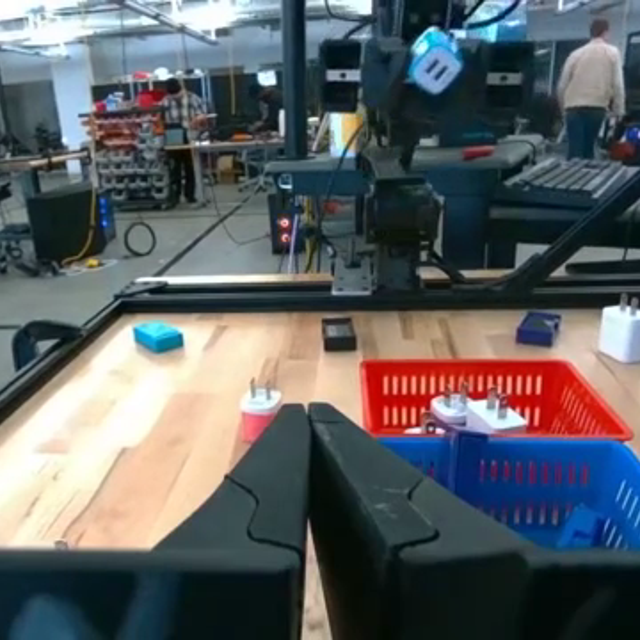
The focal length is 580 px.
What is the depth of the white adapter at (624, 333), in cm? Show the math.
Real size ≈ 5.6 cm
Endpoints: (621, 361), (629, 302)
Apparent size = √((629 − 621)² + (361 − 302)²) = 60 px
Depth = focal length × real size / apparent size = 580 × 5.6 / 60 = 54.1 cm
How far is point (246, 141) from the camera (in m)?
4.693
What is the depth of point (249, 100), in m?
4.734
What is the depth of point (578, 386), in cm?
39.4
